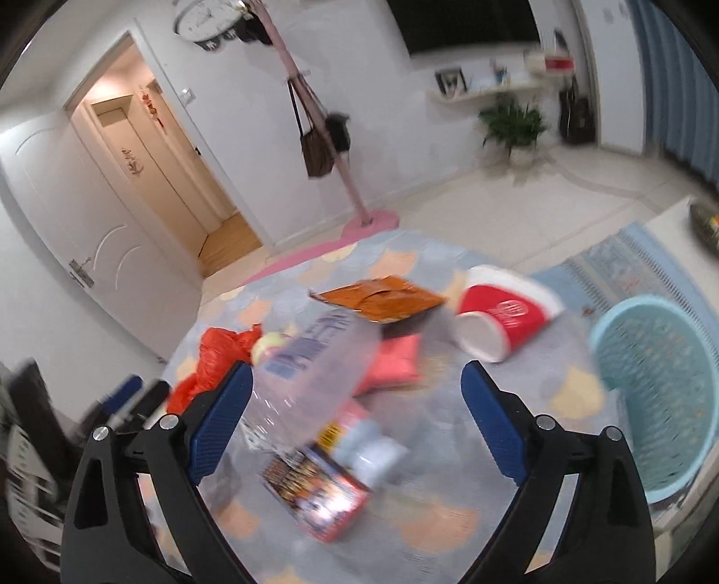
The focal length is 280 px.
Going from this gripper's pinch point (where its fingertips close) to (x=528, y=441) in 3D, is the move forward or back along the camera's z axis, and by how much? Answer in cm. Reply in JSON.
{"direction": "back", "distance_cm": 6.8}

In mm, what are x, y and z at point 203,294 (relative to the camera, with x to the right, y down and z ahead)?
(-1297, 14, 2052)

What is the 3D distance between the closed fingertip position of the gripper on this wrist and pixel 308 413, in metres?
0.053

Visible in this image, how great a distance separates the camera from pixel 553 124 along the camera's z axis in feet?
4.869

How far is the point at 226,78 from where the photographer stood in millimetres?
1057

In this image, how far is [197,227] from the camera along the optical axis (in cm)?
279.8

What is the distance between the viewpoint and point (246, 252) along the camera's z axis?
215.9cm

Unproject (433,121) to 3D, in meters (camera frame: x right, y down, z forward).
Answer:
(0.465, -1.078, 1.459)

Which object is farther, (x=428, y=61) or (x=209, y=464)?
(x=428, y=61)

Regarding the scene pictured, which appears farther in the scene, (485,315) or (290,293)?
(290,293)

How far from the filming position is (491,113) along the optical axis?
4.521ft

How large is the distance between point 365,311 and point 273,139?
156.3 cm

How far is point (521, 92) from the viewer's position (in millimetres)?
1323

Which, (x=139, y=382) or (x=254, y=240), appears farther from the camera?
(x=254, y=240)

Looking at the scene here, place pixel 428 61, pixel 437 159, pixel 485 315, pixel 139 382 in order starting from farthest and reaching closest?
1. pixel 437 159
2. pixel 428 61
3. pixel 139 382
4. pixel 485 315

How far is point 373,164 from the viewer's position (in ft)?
5.314

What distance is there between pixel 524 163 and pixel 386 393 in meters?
1.913

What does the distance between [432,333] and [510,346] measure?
8.0 cm

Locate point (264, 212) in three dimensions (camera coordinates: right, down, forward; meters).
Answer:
(-0.621, -0.523, 1.694)

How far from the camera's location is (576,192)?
1.239m

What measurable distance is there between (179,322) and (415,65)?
7.452 feet

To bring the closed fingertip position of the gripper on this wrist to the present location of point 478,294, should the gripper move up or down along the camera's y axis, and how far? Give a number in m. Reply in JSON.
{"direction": "up", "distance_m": 0.035}

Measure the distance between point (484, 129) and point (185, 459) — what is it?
207.1 cm

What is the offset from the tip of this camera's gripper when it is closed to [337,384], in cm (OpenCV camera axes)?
(-1.6, 2.5, 4.8)

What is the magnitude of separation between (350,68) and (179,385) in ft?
5.405

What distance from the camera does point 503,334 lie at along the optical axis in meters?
0.176

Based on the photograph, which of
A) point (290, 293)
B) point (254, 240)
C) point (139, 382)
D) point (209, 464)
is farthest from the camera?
point (254, 240)
